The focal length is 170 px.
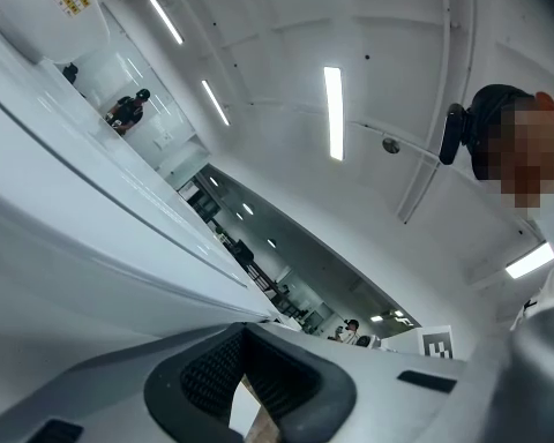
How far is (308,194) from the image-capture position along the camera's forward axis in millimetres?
3723

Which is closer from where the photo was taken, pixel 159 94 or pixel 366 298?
pixel 159 94

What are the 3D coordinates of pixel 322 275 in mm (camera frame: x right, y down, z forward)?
(1294, 1464, 4721)

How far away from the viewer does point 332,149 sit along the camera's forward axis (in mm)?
2336

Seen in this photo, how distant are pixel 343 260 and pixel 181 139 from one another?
16.935 ft

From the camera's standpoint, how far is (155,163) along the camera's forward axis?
4127 millimetres

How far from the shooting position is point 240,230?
5.17 meters

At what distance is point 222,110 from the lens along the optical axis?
12.288 ft

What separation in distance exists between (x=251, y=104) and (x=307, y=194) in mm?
2763

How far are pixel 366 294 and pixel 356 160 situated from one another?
3.80m

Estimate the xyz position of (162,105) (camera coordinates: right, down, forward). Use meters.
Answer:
(-2.797, -3.122, 3.501)

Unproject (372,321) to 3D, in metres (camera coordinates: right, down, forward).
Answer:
(3.122, 3.033, 4.811)

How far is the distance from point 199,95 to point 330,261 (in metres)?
5.96

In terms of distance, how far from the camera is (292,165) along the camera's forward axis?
4.14 m

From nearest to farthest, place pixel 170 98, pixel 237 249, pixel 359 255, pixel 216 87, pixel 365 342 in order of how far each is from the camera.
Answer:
pixel 365 342 < pixel 237 249 < pixel 359 255 < pixel 170 98 < pixel 216 87

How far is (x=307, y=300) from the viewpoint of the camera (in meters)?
4.86

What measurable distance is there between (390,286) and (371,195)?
1696 mm

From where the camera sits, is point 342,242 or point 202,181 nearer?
point 342,242

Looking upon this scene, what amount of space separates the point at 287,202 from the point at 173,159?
144.71 inches

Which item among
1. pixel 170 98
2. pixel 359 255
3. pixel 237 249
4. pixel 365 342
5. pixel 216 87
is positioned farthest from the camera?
pixel 216 87

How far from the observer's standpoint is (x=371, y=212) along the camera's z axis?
321.3cm

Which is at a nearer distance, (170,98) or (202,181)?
(170,98)

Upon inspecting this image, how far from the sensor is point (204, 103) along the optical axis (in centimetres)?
431.8
